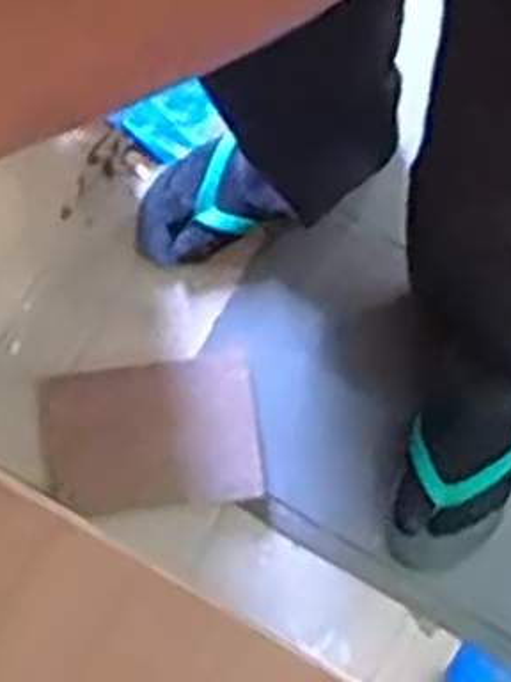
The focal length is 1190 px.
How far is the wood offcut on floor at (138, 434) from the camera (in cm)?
120.4
